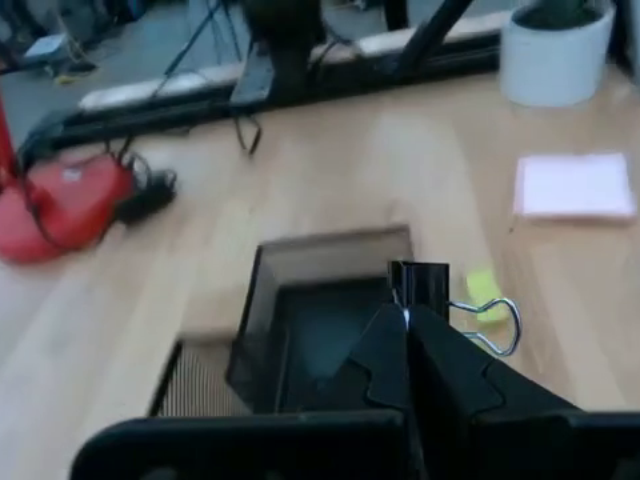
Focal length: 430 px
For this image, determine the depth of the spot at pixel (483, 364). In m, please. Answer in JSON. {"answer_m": 0.07}
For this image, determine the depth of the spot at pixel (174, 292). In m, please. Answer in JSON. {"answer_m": 0.36}
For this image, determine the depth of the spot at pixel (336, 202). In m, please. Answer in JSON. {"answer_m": 0.39}
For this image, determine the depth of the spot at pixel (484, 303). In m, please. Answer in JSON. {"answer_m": 0.27}
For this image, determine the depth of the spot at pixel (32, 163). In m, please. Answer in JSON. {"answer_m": 0.58}
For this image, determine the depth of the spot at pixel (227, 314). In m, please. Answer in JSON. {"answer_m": 0.33}
